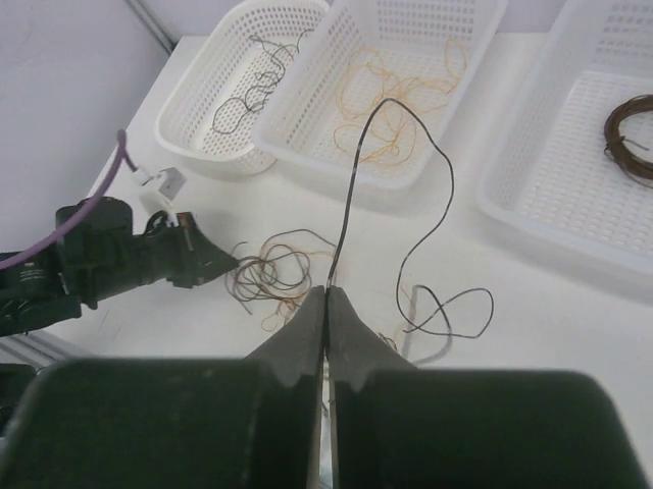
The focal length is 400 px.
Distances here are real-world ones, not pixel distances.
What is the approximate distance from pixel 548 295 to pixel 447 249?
13.1 cm

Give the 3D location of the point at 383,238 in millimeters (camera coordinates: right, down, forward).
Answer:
(78, -15, 564)

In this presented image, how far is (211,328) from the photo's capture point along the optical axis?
1.940 feet

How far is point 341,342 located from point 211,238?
0.602m

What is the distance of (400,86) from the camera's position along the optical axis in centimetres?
65.4

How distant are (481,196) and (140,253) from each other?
0.396 meters

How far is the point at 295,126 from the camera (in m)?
0.630

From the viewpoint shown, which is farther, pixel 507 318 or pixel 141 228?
pixel 141 228

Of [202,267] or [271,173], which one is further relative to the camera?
[271,173]

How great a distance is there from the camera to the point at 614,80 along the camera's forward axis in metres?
0.546

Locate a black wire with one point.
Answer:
(352,183)

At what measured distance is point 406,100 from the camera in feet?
2.096

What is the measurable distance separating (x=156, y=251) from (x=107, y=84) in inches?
23.06

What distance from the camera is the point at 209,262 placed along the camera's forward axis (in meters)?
0.537

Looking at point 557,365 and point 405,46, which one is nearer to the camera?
point 557,365

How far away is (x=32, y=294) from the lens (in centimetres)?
38.8

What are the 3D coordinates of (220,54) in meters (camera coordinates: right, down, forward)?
(-0.205, -0.376, 0.760)

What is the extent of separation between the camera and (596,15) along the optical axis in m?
0.505
